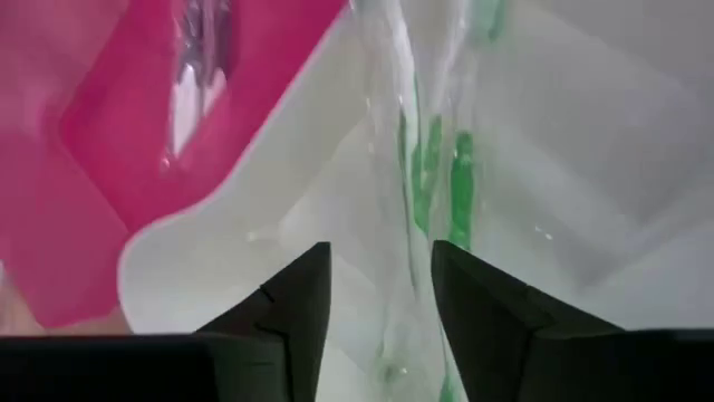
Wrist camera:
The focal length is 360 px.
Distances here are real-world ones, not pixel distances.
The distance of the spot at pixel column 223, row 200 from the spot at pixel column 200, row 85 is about 76mm.
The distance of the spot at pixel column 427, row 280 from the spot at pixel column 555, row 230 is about 56mm.
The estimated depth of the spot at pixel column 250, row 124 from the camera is 205mm.
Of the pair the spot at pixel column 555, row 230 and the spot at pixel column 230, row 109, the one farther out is the spot at pixel column 230, row 109.
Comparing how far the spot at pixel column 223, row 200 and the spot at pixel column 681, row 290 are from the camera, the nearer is the spot at pixel column 681, row 290.
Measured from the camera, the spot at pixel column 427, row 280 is 161mm away.
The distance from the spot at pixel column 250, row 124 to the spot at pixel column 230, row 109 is 18mm.
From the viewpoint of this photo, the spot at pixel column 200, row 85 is 214mm away.
